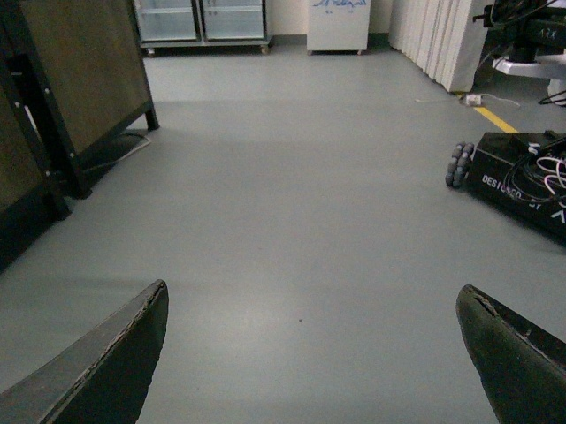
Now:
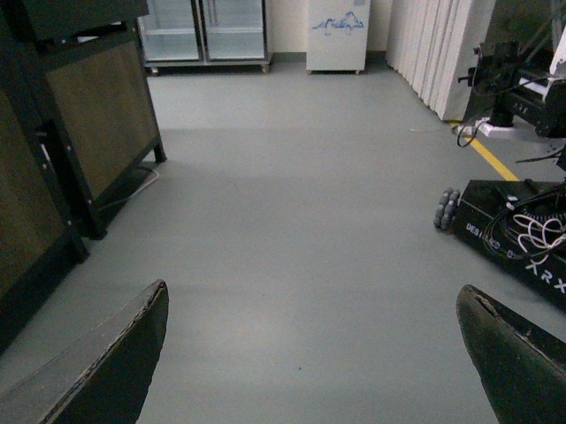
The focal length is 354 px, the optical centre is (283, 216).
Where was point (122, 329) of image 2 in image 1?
on the gripper
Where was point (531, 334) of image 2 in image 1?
on the gripper
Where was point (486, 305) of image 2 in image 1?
on the gripper
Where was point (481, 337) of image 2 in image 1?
on the gripper
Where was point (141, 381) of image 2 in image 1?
on the gripper
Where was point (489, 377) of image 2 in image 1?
on the gripper
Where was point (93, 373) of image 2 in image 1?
on the gripper
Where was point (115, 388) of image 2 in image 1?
on the gripper
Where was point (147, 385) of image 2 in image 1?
on the gripper
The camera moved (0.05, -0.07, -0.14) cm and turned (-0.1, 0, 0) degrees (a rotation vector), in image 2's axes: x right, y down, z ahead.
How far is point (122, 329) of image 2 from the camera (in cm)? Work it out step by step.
Match in image 1: it moves with the camera, so can't triangulate
Depth ≈ 7.7 cm
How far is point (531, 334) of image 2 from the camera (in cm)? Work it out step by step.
Match in image 1: it moves with the camera, so can't triangulate
Depth ≈ 7.6 cm
